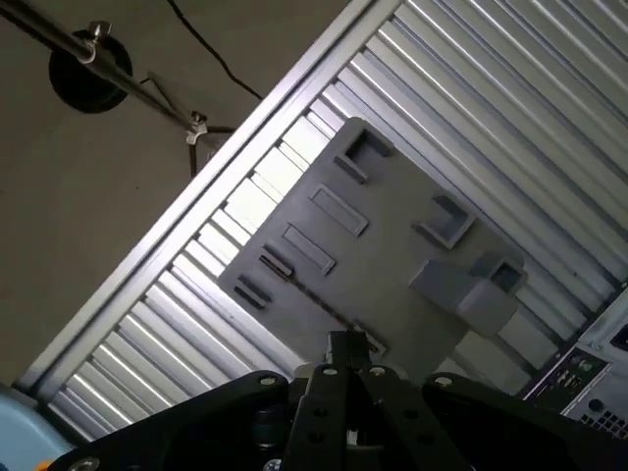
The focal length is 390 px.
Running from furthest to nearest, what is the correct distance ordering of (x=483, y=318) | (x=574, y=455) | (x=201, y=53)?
(x=201, y=53) → (x=483, y=318) → (x=574, y=455)

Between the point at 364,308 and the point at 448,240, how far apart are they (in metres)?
0.099

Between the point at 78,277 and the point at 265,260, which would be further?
the point at 78,277

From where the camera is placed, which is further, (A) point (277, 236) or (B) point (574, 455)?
(A) point (277, 236)

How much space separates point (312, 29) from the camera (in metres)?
1.098

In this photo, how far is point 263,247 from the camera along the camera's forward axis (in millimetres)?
348

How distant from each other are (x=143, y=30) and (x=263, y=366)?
3.699ft

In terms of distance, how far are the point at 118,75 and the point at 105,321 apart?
318 millimetres

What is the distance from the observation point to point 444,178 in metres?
0.368

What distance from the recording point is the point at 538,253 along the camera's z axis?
0.370m

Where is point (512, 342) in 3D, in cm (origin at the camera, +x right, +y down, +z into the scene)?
(19.3, 10.0, 37.4)

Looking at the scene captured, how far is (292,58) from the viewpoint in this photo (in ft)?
3.620

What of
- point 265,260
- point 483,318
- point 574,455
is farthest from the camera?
point 265,260

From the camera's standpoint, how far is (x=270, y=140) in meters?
0.366

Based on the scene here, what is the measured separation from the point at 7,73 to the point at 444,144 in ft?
4.302

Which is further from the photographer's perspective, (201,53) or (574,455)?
(201,53)

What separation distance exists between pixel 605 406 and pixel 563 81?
0.938ft

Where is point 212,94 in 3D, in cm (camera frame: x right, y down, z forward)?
(-29.5, -41.8, 111.4)

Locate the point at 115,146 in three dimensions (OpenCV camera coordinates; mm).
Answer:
(-572, -267, 1105)

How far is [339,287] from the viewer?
364 millimetres

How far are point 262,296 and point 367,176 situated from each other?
0.143m

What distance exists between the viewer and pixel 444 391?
0.362 ft

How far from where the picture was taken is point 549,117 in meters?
0.363
